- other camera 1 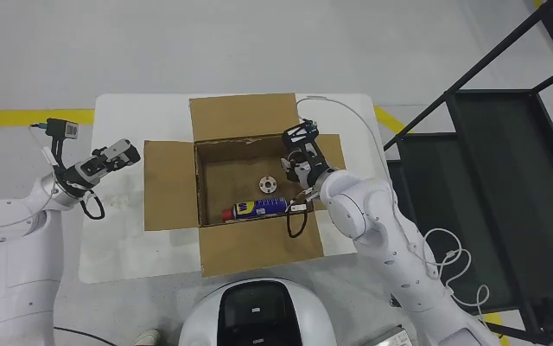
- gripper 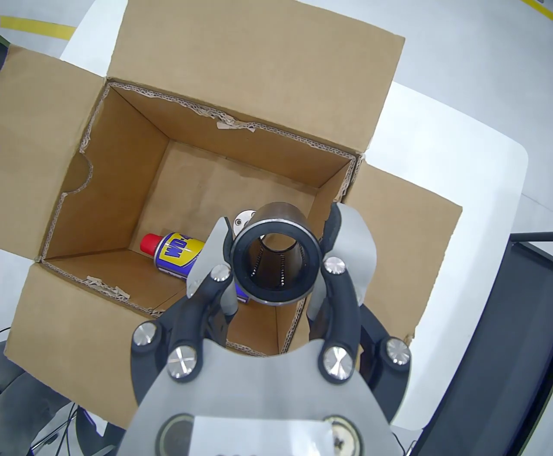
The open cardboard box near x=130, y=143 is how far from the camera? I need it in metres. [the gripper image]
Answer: 0.299 metres
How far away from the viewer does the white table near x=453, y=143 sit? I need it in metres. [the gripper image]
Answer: 0.377 metres
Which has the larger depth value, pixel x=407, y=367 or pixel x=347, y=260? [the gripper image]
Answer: pixel x=347, y=260
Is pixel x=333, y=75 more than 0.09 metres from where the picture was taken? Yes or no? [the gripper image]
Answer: yes
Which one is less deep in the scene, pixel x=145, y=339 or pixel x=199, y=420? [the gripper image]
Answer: pixel x=199, y=420
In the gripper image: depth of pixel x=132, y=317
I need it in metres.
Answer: 0.210 metres
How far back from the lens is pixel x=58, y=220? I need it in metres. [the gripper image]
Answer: 0.233 metres
